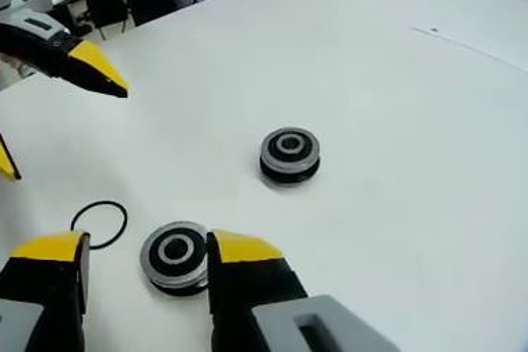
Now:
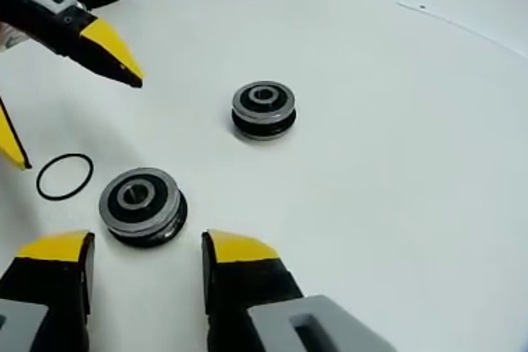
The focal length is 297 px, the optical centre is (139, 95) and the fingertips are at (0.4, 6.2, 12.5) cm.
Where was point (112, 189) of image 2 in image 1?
[152, 242]
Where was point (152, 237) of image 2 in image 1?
[191, 288]
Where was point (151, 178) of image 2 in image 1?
[189, 232]
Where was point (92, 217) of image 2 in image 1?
[131, 265]
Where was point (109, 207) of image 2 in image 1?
[150, 259]
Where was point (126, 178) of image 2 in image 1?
[165, 231]
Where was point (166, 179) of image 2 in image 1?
[202, 232]
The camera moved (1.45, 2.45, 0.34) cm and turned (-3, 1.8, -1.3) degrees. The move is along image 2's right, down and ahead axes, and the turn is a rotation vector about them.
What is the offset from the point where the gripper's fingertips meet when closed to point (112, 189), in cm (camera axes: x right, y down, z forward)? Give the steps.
Match in image 1: (152, 242)
Lens distortion: too large to triangulate
Depth ≈ 15.0 cm
Right of the camera ≈ -1.4 cm
Down from the camera ≈ 5.0 cm
Offset = (right, down, depth) - fingertips = (-1.4, 5.0, 15.0) - (0.4, 6.2, 12.5) = (-1.8, -1.2, 2.5) cm
If I closed now, would that point be between the fingertips? no
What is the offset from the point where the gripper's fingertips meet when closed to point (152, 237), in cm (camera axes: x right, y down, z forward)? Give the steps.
Match in image 1: (191, 288)
Lens distortion: too large to triangulate
Depth ≈ 12.9 cm
Right of the camera ≈ 0.6 cm
Down from the camera ≈ 6.7 cm
Offset = (right, down, depth) - fingertips = (0.6, 6.7, 12.9) - (0.4, 6.2, 12.5) = (0.2, 0.5, 0.4) cm
If I closed now, would that point be between the fingertips? yes
